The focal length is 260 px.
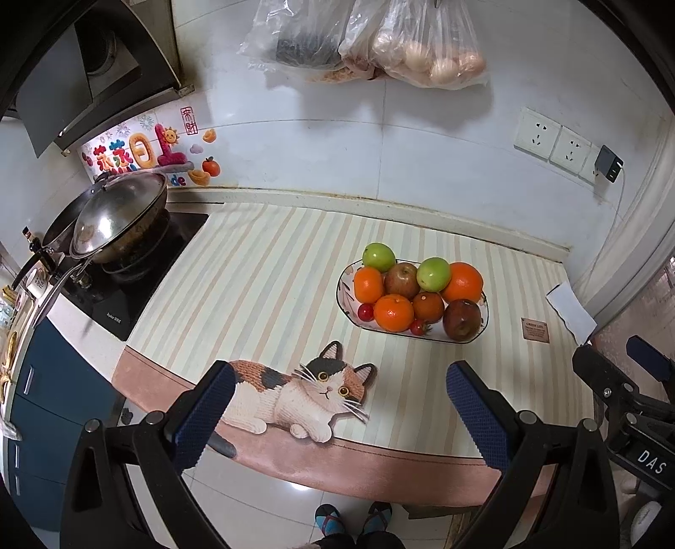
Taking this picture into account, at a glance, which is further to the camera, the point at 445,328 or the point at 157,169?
the point at 157,169

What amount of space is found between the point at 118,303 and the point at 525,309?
0.934 meters

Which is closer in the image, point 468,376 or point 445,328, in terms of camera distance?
point 468,376

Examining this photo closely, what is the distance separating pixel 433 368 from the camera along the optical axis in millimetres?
386

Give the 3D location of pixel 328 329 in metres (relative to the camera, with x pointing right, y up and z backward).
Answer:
(-0.018, -0.073, -0.434)

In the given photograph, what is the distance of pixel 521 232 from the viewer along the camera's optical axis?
522 millimetres

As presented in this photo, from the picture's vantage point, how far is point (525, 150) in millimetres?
362

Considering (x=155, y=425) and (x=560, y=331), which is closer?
(x=155, y=425)

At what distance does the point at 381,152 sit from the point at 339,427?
1.668 ft

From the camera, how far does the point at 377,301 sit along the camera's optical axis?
40.3 centimetres

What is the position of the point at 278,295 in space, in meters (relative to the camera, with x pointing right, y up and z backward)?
(-0.114, -0.017, -0.477)

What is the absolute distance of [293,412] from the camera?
0.349 m

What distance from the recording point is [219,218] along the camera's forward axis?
626mm

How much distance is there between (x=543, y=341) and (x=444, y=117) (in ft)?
1.574

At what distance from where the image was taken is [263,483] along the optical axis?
0.843m

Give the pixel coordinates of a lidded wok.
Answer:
(118, 220)

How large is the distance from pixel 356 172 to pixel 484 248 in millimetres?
351

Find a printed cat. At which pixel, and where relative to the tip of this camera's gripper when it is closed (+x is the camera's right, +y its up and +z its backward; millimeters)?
(295,392), offset (-67, -128, -237)

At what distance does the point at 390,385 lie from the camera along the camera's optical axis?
0.373 meters
